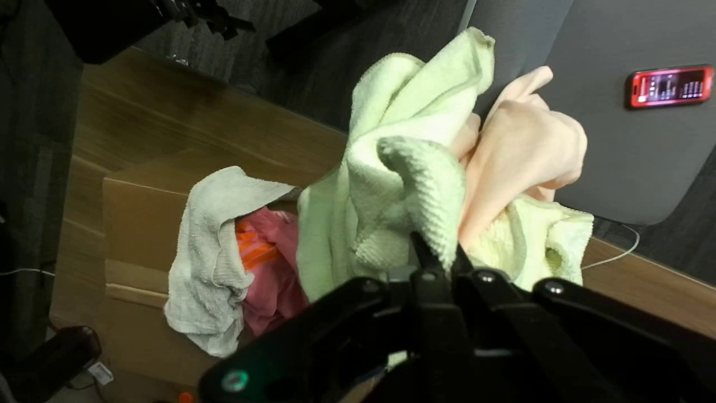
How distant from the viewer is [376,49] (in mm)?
1454

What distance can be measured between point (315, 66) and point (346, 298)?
1.489 meters

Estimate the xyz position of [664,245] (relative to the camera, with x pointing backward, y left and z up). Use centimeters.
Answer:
(-149.2, -110.7, -15.3)

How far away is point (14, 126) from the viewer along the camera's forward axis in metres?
1.744

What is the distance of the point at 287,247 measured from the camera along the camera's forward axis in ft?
1.838

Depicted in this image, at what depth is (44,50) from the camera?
5.317 feet

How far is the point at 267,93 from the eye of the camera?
61.06 inches

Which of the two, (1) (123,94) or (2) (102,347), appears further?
(2) (102,347)

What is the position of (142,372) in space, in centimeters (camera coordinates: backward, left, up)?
(-73.4, 38.8, -30.2)

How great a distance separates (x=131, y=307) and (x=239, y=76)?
1.081m

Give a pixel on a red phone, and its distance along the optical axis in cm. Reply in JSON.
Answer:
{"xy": [668, 86], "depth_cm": 84.0}

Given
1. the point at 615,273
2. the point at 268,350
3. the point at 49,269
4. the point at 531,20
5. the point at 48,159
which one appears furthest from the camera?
the point at 49,269

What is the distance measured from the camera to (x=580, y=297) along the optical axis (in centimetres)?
11.5

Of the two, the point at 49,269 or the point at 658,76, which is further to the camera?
the point at 49,269

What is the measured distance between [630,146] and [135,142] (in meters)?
1.071

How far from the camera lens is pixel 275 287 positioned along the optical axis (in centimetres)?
56.3

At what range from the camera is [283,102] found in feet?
5.097

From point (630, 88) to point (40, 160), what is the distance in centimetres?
215.0
